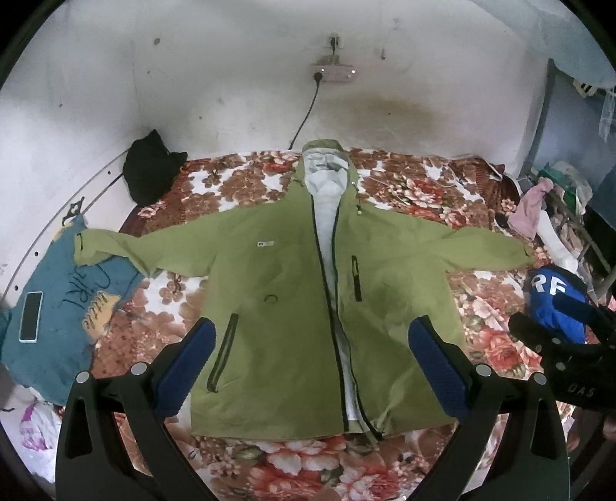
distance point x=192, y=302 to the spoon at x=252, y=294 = Spoon not found
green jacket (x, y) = x=293, y=301
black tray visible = False
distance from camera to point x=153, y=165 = 80.9 centimetres
